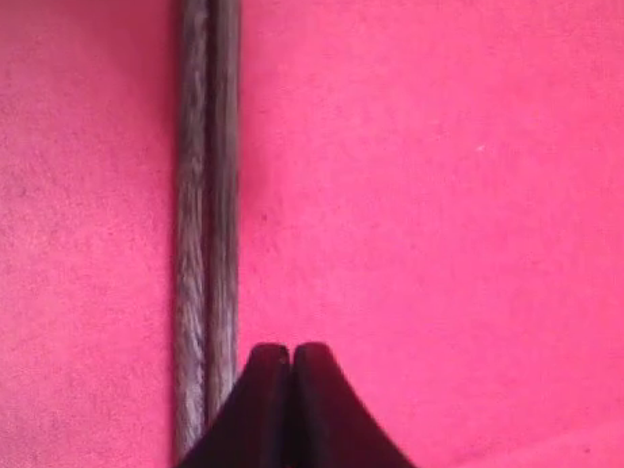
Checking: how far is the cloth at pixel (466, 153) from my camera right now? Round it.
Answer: 16 centimetres.
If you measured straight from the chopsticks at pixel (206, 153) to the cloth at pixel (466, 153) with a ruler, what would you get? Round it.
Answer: 6 centimetres.
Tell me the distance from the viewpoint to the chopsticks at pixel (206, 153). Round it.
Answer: 15 centimetres.
